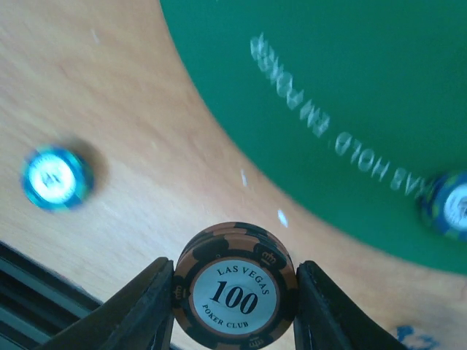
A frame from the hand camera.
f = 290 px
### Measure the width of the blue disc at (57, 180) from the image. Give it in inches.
roughly 1.6 inches

